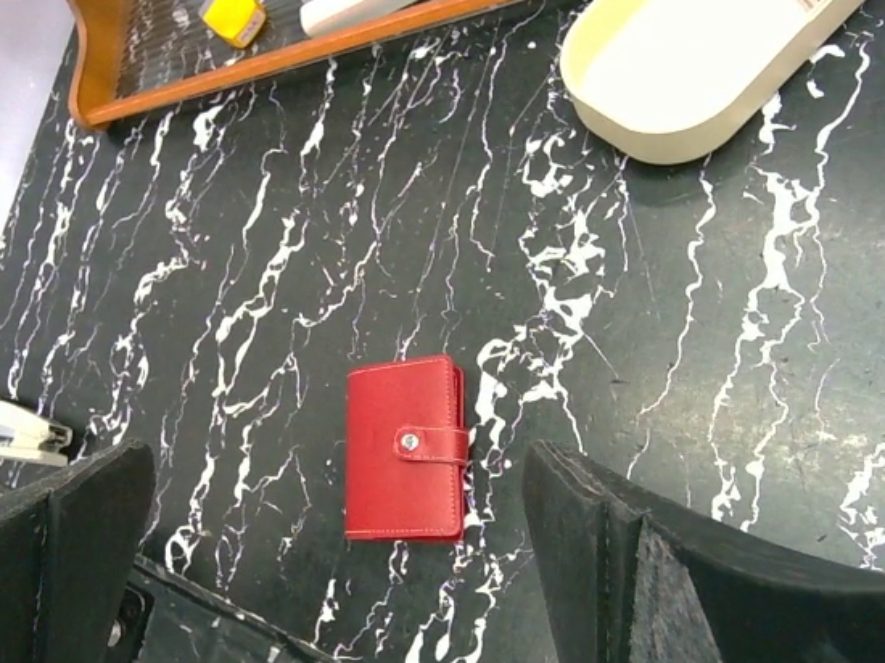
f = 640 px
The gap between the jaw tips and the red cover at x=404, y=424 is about 0.229 metres.
